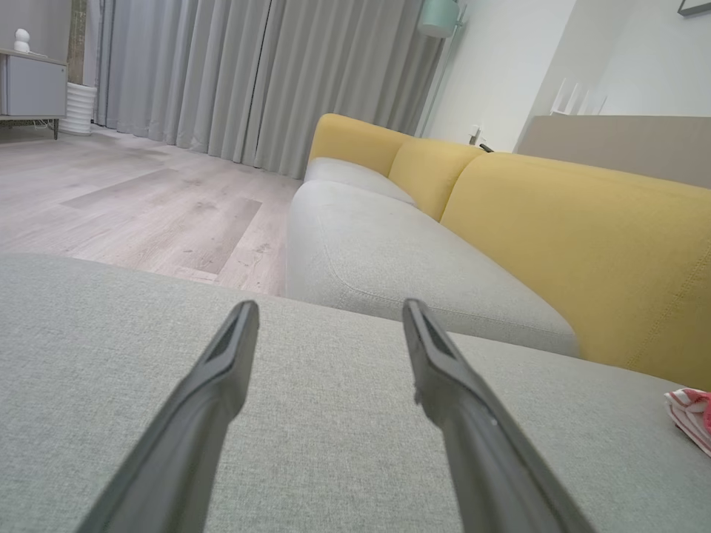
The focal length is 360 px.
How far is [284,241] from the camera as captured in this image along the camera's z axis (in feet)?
5.78

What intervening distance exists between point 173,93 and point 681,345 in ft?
12.45

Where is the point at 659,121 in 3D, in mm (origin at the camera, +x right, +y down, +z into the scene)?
(905, -434, 1125)

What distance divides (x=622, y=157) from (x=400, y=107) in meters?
2.61

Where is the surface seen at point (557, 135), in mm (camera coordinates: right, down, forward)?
(836, -544, 1574)

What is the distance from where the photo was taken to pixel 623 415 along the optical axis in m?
0.39

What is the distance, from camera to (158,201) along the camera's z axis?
5.698 feet

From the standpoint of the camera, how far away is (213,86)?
323.3 centimetres

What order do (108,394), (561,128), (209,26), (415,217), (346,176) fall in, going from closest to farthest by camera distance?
(108,394), (415,217), (561,128), (346,176), (209,26)

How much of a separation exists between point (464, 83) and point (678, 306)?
2451 millimetres

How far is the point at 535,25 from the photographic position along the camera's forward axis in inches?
76.39

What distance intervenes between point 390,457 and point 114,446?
168 millimetres

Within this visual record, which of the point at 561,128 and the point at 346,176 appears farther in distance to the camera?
the point at 346,176

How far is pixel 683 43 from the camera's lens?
1.39 metres

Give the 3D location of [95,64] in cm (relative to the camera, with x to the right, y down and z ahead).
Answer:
(-228.8, -179.3, 302.2)

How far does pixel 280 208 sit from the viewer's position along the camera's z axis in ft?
7.58

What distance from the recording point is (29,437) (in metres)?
0.17

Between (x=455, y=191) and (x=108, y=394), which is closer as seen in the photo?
(x=108, y=394)

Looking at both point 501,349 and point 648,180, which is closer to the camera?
point 501,349

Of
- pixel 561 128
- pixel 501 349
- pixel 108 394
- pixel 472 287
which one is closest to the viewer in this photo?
pixel 108 394

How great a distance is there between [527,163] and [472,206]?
26.0cm

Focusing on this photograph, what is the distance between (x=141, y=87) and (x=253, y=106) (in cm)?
101.5

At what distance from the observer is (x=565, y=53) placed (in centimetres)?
171.7
